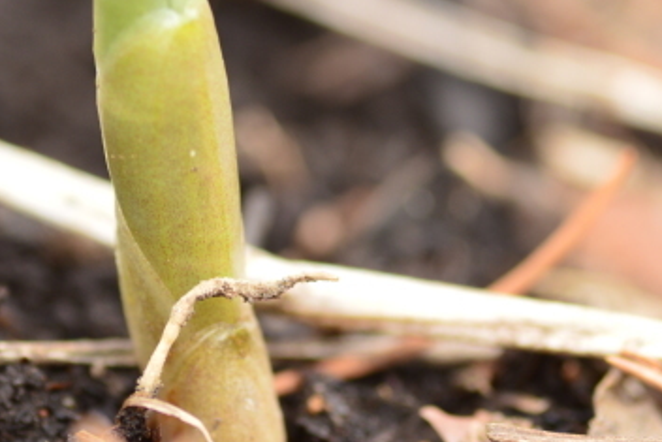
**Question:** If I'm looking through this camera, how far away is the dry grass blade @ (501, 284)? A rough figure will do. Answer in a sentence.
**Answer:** The dry grass blade @ (501, 284) is at a depth of 13 cm.

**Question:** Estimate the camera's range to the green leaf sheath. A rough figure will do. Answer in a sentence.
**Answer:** The distance between the lens and the green leaf sheath is 10 cm.

